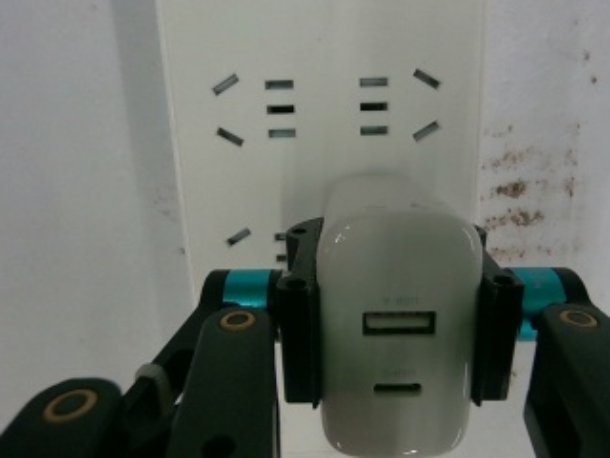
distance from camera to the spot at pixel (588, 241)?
Depth: 144 mm.
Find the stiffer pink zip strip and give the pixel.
I don't see any stiffer pink zip strip in this image.
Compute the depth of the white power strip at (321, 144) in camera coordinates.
Its depth is about 114 mm.
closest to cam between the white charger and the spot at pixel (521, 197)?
Closer: the white charger
